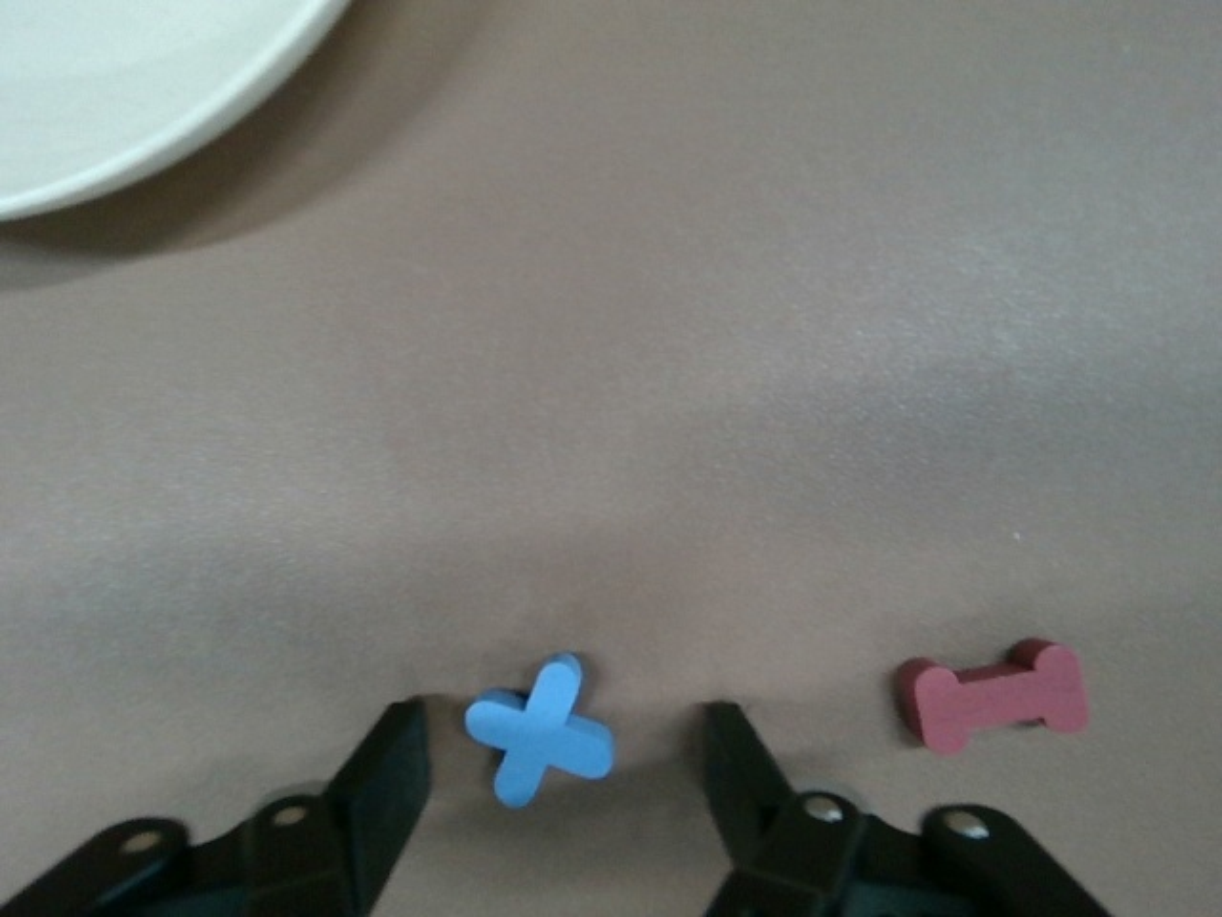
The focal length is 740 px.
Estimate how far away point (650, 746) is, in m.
0.152
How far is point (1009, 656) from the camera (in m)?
0.150
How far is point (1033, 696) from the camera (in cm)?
14.2
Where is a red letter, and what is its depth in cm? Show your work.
Pixel: (991, 694)
Opposite edges: (899, 712), (1084, 680)
Apparent span = √((1084 − 899)² + (712 − 680)²) = 188 px
Real span ≈ 3.5 cm
Depth = focal length × real span ÷ apparent span = 740 × 3.5 ÷ 188 = 13.8 cm
